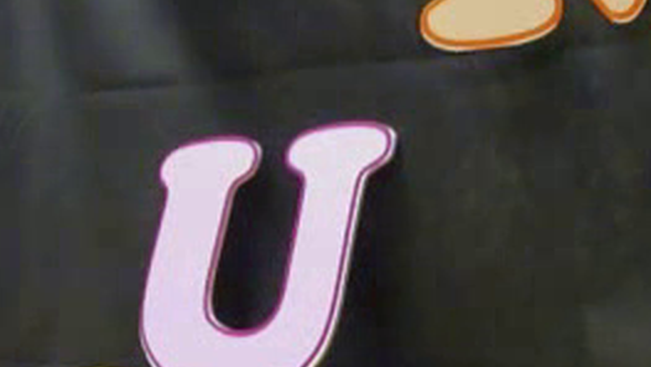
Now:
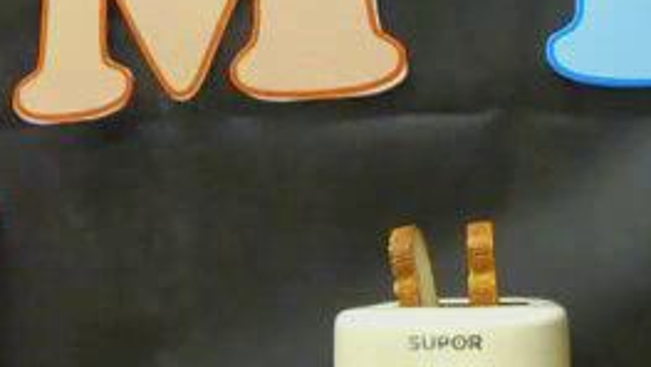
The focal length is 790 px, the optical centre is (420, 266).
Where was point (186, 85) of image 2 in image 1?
[627, 6]
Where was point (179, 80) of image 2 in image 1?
[617, 0]
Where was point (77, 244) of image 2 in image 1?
[496, 184]
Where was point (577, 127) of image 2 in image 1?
out of view
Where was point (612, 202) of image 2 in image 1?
out of view
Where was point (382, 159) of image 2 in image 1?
out of view
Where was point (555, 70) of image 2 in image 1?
out of view
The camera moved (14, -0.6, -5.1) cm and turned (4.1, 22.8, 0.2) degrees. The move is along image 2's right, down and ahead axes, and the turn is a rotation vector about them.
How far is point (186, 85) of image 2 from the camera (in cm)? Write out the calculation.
In image 1: (627, 6)
Lens distortion: too large to triangulate
Depth by eye: about 70.8 cm
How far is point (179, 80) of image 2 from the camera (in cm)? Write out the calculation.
In image 1: (617, 0)
Lens distortion: too large to triangulate
Depth by eye: about 70.8 cm
